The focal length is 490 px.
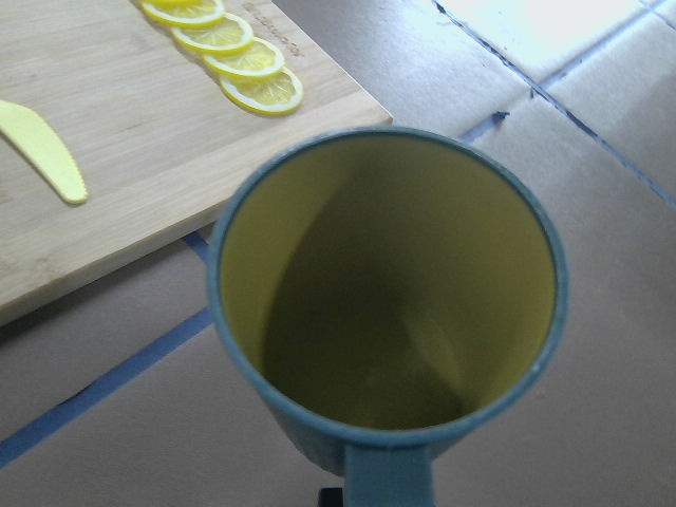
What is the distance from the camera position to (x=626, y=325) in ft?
1.185

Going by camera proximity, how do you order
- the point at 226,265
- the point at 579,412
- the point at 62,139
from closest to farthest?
1. the point at 226,265
2. the point at 62,139
3. the point at 579,412

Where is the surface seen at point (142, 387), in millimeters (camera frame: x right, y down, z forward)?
(-95, 63, 237)

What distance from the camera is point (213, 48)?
344 mm

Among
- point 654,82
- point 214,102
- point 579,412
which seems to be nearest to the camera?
point 579,412

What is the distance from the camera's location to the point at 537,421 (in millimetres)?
295

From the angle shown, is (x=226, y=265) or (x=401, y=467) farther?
(x=226, y=265)

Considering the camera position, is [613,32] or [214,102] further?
[613,32]

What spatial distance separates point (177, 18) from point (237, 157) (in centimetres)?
12.5

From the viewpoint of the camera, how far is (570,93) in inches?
20.48

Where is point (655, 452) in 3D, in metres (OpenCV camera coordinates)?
(0.200, 0.124, 0.309)

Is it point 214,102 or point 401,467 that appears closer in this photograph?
point 401,467

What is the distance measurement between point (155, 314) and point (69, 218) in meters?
0.067

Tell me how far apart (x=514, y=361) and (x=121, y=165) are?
24.8 centimetres

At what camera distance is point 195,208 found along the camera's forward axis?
0.283m

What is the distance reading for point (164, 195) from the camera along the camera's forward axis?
28.0 cm

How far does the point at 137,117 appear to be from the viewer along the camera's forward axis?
0.304 m

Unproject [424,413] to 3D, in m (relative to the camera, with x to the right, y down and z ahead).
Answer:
(0.028, 0.052, 0.161)

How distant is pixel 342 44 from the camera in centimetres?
44.1

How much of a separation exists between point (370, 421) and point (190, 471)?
0.106 meters

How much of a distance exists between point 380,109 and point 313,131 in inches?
2.68

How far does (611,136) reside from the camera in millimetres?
498

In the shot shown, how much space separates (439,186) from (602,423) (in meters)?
0.261
